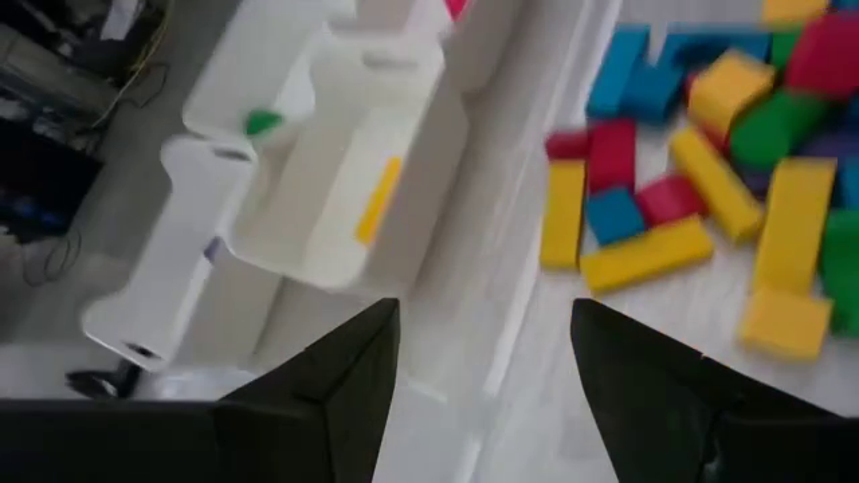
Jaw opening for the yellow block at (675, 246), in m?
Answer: 0.026 m
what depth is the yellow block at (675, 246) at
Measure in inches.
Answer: 10.5 in
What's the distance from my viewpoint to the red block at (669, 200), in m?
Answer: 0.277 m
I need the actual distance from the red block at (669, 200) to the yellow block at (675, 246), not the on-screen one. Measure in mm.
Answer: 31 mm
